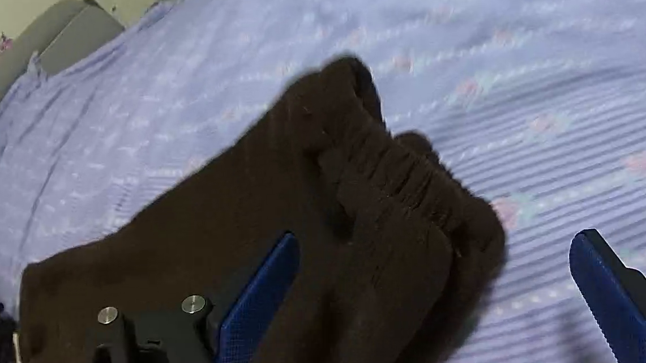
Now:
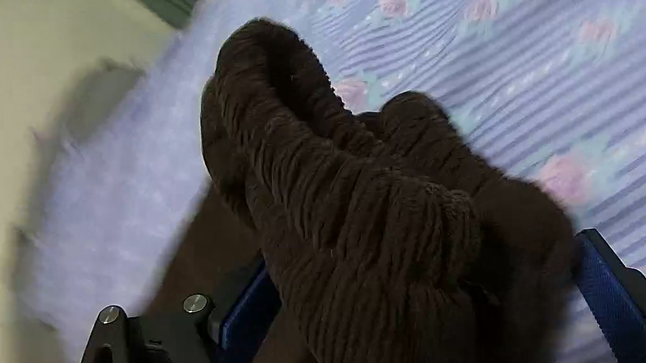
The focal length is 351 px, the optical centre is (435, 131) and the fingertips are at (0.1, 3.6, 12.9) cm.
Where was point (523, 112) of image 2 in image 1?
[481, 166]
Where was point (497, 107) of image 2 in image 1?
[464, 159]
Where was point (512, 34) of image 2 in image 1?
[486, 112]
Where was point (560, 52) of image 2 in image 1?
[516, 134]
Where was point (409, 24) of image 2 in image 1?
[412, 81]
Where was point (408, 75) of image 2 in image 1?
[404, 119]
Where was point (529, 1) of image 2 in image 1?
[504, 93]
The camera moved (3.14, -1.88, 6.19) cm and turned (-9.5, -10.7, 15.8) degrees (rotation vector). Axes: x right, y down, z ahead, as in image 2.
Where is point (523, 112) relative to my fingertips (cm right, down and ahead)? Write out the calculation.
In image 1: (481, 166)
Lens distortion: small
Corrected for the turn = (481, 166) rotated by (9.5, 10.7, -15.8) degrees = (550, 85)
Parallax in x = 550 − 523 = 27 px
Pixels from centre = 550 − 435 = 115 px
Depth = (focal length × move right − pixels from centre × move ahead) / parallax = (351 × 3.14 − 115 × 6.19) / 27 = (1102.14 − 711.85) / 27 = 390.29 / 27 = 14.5 cm
Right of the camera = (x − centre x) × depth / focal length = (523 − 435) × 14.5 / 351 = 3.6 cm
Down from the camera = (y − centre y) × depth / focal length = (112 − 131) × 14.5 / 351 = -0.8 cm
From the fingertips = (right, down, depth) − fingertips = (3.6, -0.8, 14.5) − (0.1, 3.6, 12.9) = (3.5, -4.4, 1.6) cm
Would closing now pinch that exact spot? no
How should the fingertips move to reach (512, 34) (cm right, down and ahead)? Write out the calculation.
In image 1: (486, 112)
Lens distortion: small
Corrected for the turn = (486, 112) rotated by (9.5, 10.7, -15.8) degrees = (541, 27)
Parallax in x = 541 − 512 = 29 px
Pixels from centre = 541 − 435 = 106 px
Depth = (focal length × move right − pixels from centre × move ahead) / parallax = (351 × 3.14 − 106 × 6.19) / 29 = (1102.14 − 656.14) / 29 = 446 / 29 = 15.4 cm
Right of the camera ≈ 3.5 cm
Down from the camera ≈ -4.4 cm
From the fingertips = (right, down, depth) − fingertips = (3.5, -4.4, 15.4) − (0.1, 3.6, 12.9) = (3.4, -8.0, 2.5) cm
Would closing now pinch that exact spot? no
